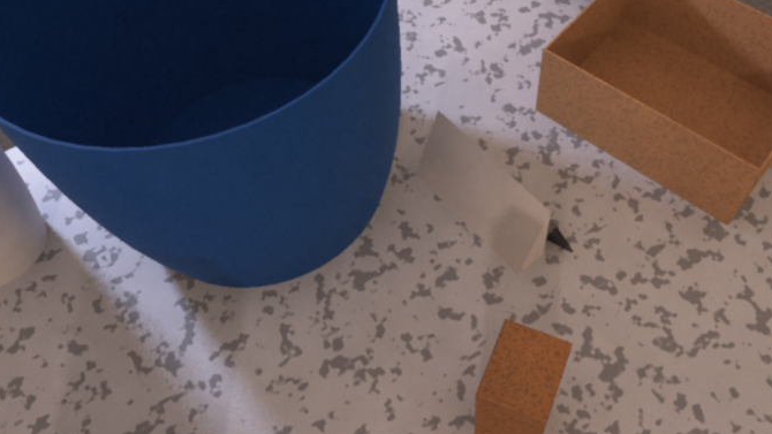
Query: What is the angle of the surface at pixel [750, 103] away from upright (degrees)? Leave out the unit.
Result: 90
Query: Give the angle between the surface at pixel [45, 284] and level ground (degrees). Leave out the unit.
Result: 0
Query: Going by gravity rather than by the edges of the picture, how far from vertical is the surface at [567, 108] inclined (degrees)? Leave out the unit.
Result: 0
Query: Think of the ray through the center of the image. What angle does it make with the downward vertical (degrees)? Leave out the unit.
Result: 31
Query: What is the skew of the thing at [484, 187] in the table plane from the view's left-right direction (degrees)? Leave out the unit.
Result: 52
